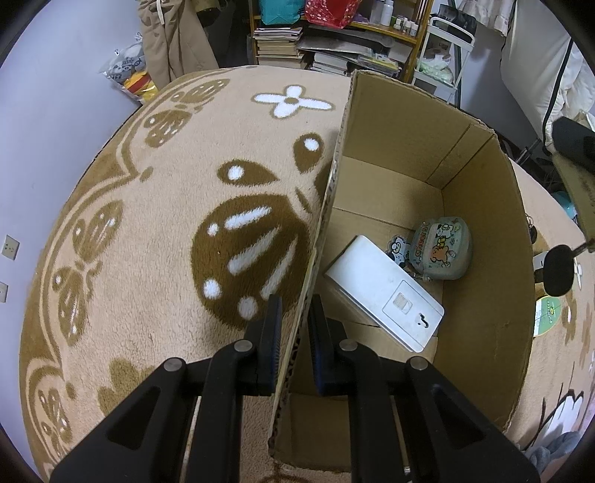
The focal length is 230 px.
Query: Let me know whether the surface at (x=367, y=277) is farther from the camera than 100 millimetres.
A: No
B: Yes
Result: B
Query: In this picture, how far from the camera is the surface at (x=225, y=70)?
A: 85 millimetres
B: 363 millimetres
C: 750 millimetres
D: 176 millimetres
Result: B
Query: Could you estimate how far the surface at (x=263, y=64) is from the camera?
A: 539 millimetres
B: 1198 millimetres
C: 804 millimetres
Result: C
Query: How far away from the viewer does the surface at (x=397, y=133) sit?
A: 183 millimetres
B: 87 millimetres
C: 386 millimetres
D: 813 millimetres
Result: A
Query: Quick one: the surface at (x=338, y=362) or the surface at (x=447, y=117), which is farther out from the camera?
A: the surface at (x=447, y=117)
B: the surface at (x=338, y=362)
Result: A
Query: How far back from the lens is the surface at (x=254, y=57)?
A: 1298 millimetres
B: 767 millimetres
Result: B
